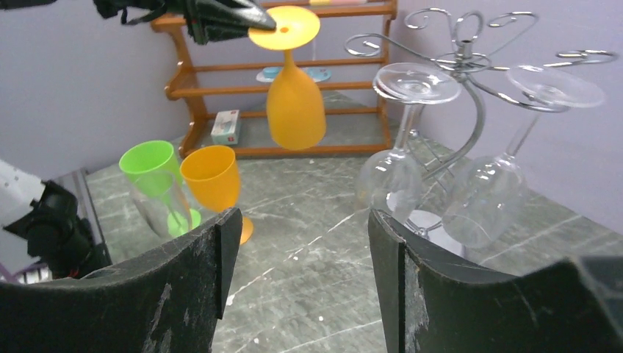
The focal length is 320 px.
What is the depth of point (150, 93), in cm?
77.0
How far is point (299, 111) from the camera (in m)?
0.40
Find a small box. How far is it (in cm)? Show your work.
Pixel: (225, 129)
Endpoints: (213, 127), (239, 127)
Span in the image = 239 - 213 = 26 px
True span ~ 6.4 cm
Depth = focal length * true span / span in the image = 320 * 6.4 / 26 = 78.8 cm
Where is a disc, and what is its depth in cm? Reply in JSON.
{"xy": [297, 21], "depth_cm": 34.0}
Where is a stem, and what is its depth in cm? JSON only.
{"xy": [411, 109], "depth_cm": 27.5}
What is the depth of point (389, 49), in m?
0.76
